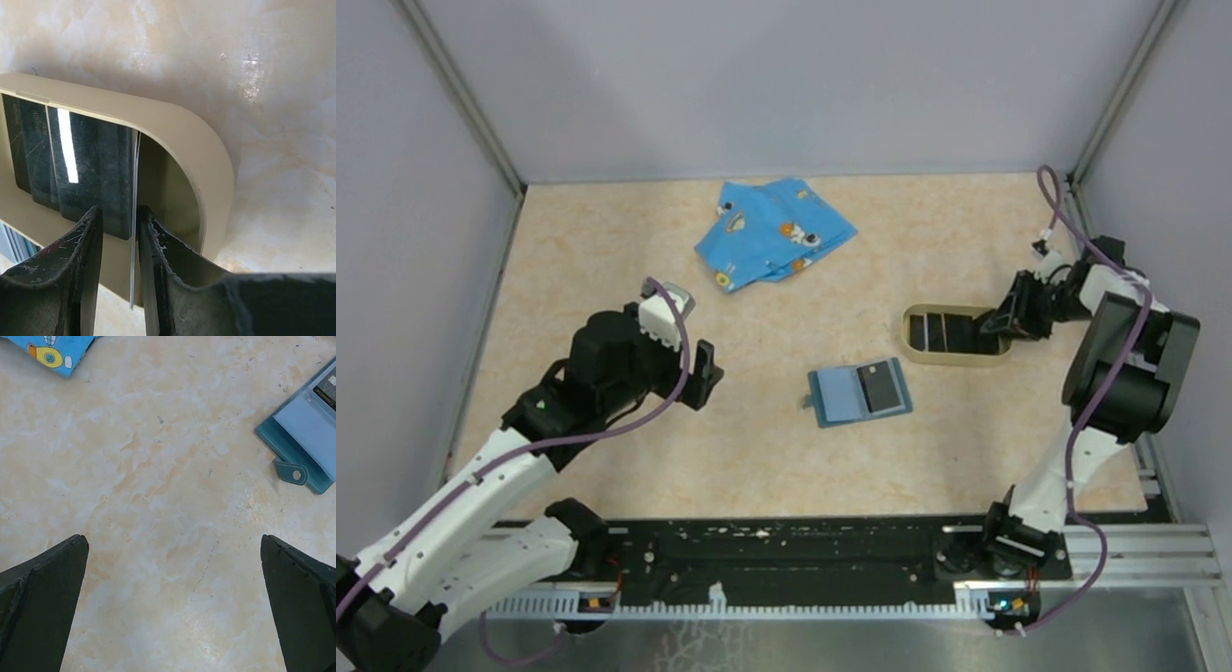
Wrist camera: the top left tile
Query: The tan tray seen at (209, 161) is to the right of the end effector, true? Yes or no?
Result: yes
